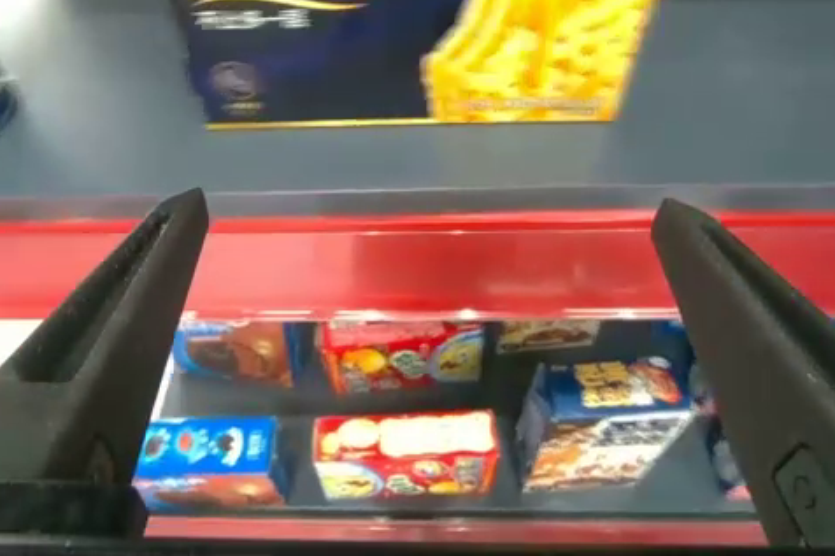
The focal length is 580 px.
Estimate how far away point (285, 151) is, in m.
0.215
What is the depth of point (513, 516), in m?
0.496
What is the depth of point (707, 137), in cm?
21.3
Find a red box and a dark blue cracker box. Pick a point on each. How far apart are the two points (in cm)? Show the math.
Red box: at (402, 453), depth ≈ 45.5 cm
Dark blue cracker box: at (211, 462), depth ≈ 45.7 cm
Gap in the image plane ≈ 15.3 cm
Depth gap = 45.7 − 45.5 = 0.2 cm
Total distance = √(gap in the image plane² + depth gap²) = √(15.3² + 0.2²) = 15.3 cm
